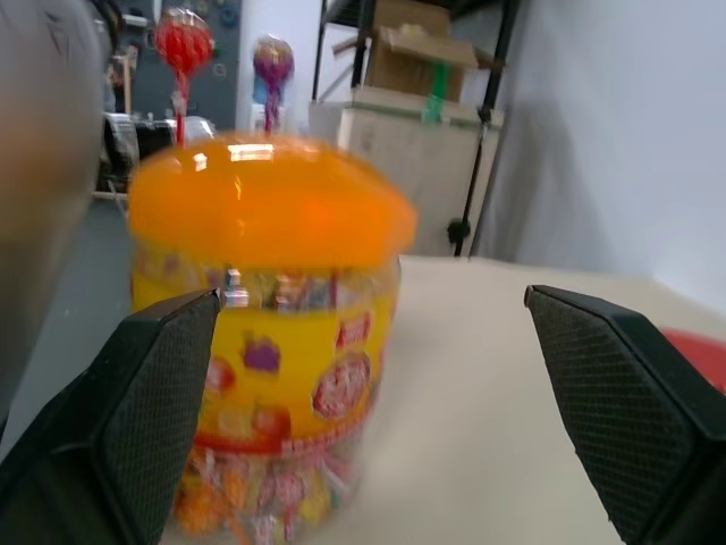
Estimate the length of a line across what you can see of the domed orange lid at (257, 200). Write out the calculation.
True size ≈ 12.5 cm
Endpoints: (129, 200), (405, 200)
Size in pixels = 405 - 129 = 276 px
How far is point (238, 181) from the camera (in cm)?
18.0
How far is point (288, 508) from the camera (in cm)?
23.4
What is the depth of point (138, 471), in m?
0.062
